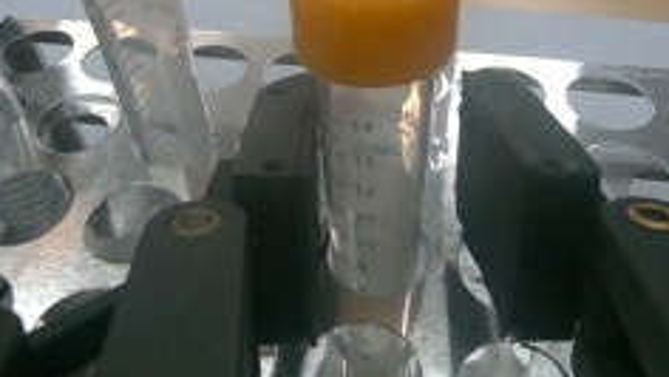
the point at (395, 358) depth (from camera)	8.8 cm
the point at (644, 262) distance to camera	6.4 cm
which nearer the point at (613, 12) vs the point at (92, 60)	the point at (92, 60)
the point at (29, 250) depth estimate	11.5 cm
